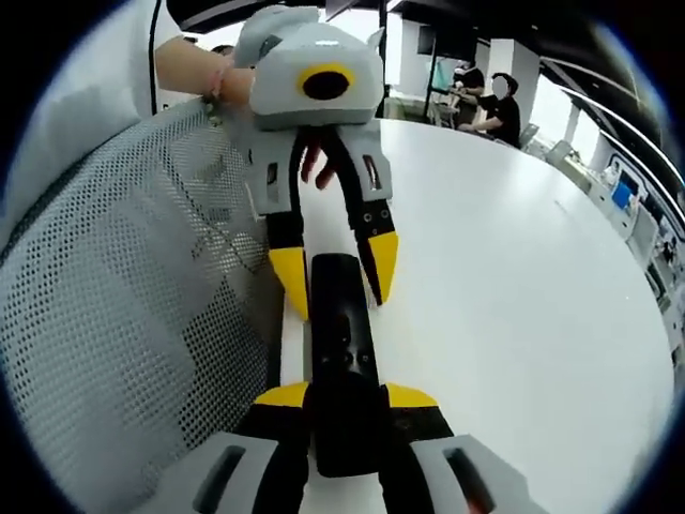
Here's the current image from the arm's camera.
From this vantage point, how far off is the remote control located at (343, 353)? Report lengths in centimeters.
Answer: 12 cm
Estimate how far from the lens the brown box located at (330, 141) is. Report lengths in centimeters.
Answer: No brown box in view, so I can't say.
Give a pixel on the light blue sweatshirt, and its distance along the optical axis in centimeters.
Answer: The camera can't see the light blue sweatshirt from here.
